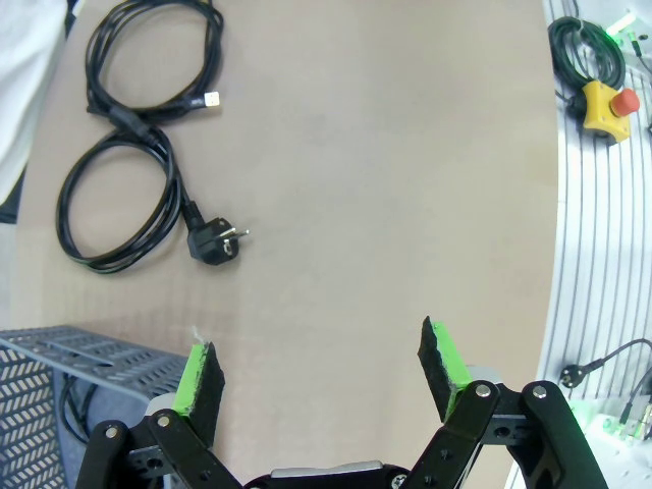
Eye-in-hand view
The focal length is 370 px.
Depth of the round black plug at (212, 242) from the viewer? I'd say 294 mm.
Any yellow emergency-stop box in view? Reply YES or NO. YES
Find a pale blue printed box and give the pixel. I can't tell, because I don't see any pale blue printed box.
